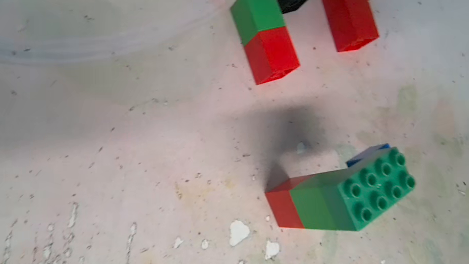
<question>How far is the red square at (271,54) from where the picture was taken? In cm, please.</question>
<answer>The red square at (271,54) sits about 30.8 cm away.</answer>
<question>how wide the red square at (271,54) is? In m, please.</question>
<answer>I'd say 0.043 m.</answer>
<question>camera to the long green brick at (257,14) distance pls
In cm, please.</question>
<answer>That's 31.3 cm.</answer>
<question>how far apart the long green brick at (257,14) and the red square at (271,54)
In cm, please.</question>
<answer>It comes to 3.7 cm.</answer>
